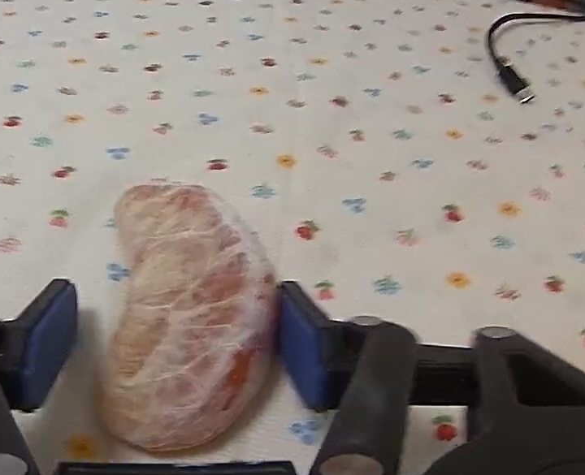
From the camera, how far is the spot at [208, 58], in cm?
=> 28.3cm
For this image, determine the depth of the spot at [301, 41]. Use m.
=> 0.307m
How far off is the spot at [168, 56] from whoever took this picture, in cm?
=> 28.2cm
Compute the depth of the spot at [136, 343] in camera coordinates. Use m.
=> 0.124m
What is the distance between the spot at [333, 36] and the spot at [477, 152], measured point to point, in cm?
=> 11.4cm
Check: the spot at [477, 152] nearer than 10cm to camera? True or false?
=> False
